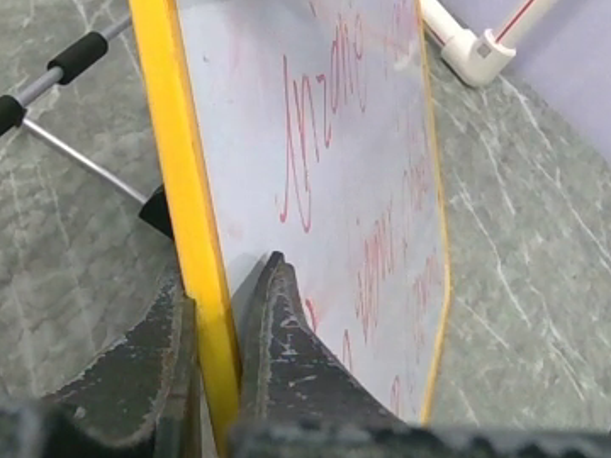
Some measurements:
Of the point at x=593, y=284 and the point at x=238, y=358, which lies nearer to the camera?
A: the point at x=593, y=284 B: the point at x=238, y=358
B
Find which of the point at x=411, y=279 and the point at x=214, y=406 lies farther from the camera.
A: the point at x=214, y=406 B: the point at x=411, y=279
B
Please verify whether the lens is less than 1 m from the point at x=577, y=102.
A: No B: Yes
B
